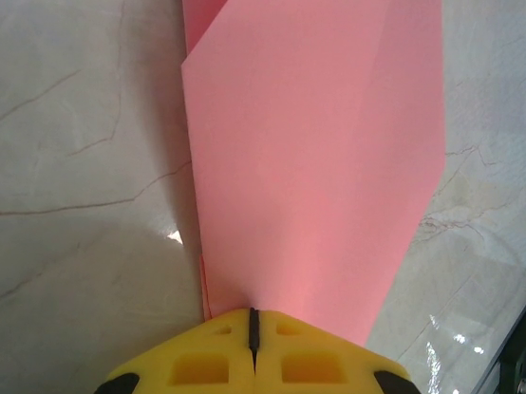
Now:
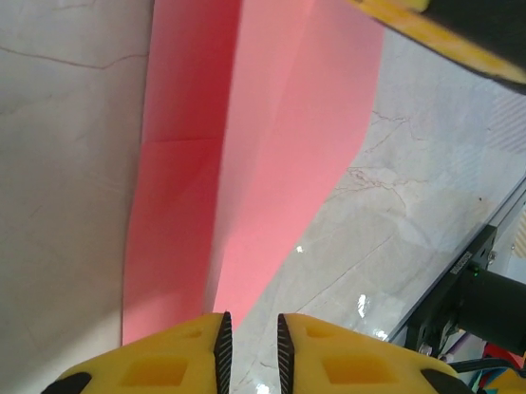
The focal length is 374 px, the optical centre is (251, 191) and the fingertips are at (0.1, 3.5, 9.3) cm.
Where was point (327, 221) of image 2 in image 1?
[398, 282]
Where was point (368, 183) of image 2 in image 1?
[440, 228]
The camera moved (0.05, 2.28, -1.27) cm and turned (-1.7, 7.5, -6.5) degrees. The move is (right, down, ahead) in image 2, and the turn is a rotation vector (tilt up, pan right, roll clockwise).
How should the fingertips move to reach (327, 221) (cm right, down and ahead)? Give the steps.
In image 1: (398, 282)
Lens distortion: small
With the camera's turn undone = (398, 282) rotated by (1.7, -7.5, 6.5) degrees = (333, 280)
Disparity in y = 280 - 221 = 59 px
Pixels from centre = 280 - 191 = 89 px
Depth = (focal length * move down - pixels from centre * move ahead) / disparity = (374 * 2.28 - 89 * (-1.27)) / 59 = (852.72 - (-113.03)) / 59 = 965.75 / 59 = 16.4 cm
Right of the camera = (x - centre x) * depth / focal length = (327 - 251) * 16.4 / 374 = 3.3 cm
Down from the camera = (y - centre y) * depth / focal length = (221 - 191) * 16.4 / 374 = 1.3 cm
From the fingertips = (right, down, depth) - fingertips = (3.3, 1.3, 16.4) - (0.1, 3.5, 9.3) = (3.2, -2.2, 7.1) cm
Between the fingers? no
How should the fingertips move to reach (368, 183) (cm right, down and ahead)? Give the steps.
In image 1: (440, 228)
Lens distortion: small
With the camera's turn undone = (440, 228) rotated by (1.7, -7.5, 6.5) degrees = (377, 232)
Disparity in y = 232 - 183 = 49 px
Pixels from centre = 232 - 191 = 41 px
Depth = (focal length * move down - pixels from centre * move ahead) / disparity = (374 * 2.28 - 41 * (-1.27)) / 49 = (852.72 - (-52.07)) / 49 = 904.79 / 49 = 18.5 cm
Right of the camera = (x - centre x) * depth / focal length = (368 - 251) * 18.5 / 374 = 5.8 cm
Down from the camera = (y - centre y) * depth / focal length = (183 - 191) * 18.5 / 374 = -0.4 cm
From the fingertips = (right, down, depth) - fingertips = (5.8, -0.4, 18.5) - (0.1, 3.5, 9.3) = (5.7, -3.9, 9.2) cm
Between the fingers? no
